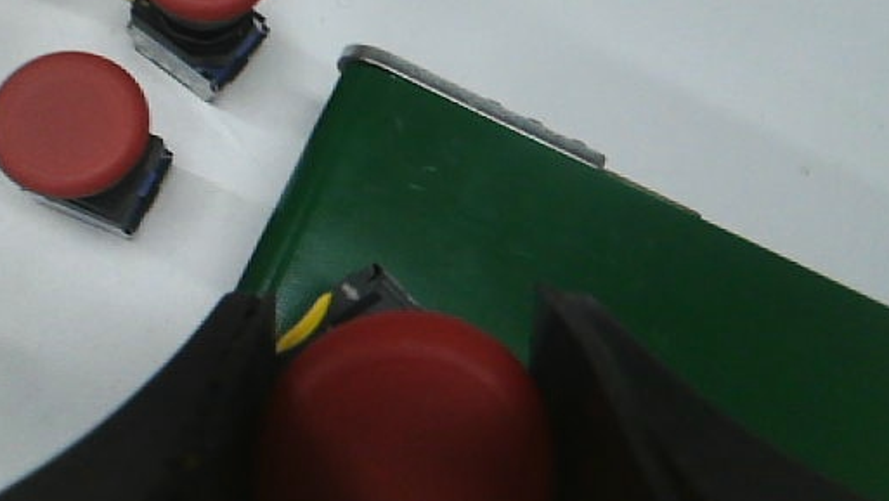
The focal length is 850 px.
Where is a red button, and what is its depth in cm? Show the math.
Location: (70, 115)
Opposite edges: (68, 52), (68, 198)
Size in pixels = 198 − 52 = 146 px
Physical size ≈ 3.7 cm
Distance = focal length × physical size / size in pixels = 850 × 3.7 / 146 = 21.5 cm
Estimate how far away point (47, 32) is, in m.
0.291
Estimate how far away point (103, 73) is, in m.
0.216
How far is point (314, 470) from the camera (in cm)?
10.2
